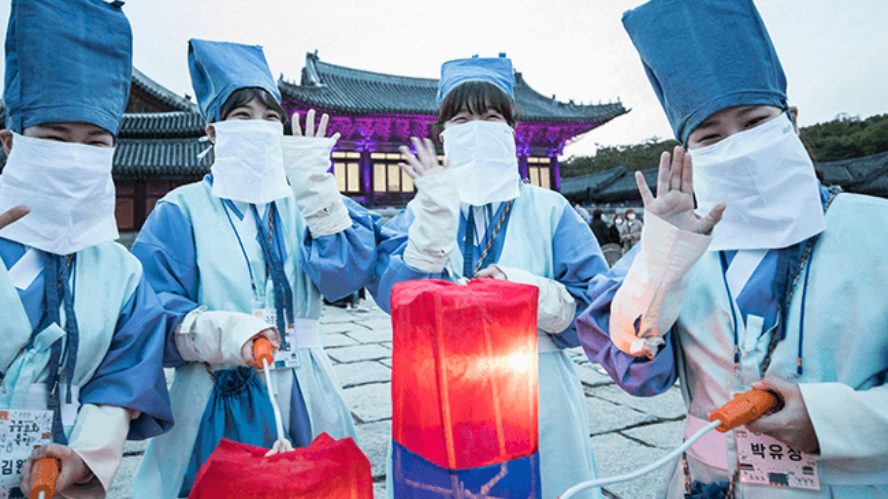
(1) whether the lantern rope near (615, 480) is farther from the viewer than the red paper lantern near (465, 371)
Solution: No.
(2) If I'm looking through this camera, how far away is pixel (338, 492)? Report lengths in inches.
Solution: 29.5 inches.
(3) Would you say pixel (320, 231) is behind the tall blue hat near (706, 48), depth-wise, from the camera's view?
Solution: Yes.
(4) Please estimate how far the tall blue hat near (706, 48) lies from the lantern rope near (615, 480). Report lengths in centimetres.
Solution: 73.2 centimetres.
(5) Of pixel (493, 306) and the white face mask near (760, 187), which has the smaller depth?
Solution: Pixel (493, 306).
